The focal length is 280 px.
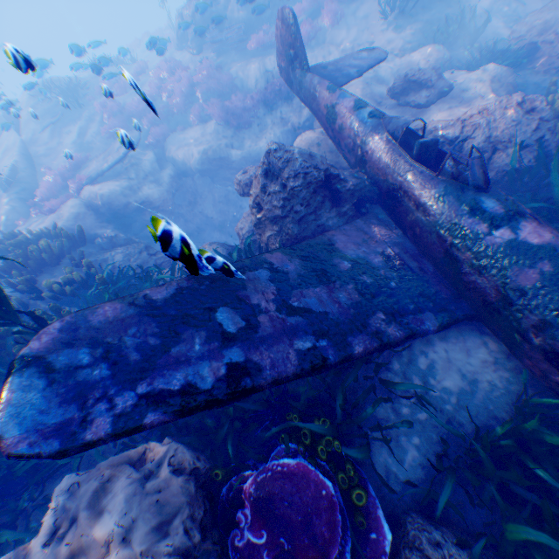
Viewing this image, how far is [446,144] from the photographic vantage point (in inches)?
244

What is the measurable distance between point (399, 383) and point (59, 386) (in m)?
3.98

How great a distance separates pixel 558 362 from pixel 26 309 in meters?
10.1

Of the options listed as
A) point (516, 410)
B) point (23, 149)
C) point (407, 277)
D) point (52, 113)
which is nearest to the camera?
point (516, 410)

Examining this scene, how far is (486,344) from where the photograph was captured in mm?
4254

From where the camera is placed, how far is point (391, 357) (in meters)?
4.05

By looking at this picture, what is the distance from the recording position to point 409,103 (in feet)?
26.8

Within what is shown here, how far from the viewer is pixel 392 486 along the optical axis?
3.56 metres

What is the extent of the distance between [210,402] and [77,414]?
1196 millimetres

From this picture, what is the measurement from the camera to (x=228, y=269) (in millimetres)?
2801

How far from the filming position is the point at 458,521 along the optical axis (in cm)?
334

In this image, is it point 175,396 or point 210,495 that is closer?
point 175,396

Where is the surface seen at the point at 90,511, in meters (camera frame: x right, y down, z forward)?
(-2.09, 2.57, 3.09)

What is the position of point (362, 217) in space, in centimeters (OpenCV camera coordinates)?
(177, -131, 593)

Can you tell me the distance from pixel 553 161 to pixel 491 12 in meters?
11.1

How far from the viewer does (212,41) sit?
1545cm

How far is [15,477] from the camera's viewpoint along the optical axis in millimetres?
4238

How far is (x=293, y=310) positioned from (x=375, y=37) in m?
14.7

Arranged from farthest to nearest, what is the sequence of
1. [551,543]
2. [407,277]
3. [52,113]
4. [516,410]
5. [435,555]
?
[52,113] → [407,277] → [516,410] → [435,555] → [551,543]

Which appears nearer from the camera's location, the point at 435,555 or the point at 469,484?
the point at 435,555

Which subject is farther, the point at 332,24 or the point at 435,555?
the point at 332,24

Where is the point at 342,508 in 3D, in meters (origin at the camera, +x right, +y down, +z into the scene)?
(0.72, 2.59, 3.16)

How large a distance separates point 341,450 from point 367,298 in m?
2.17
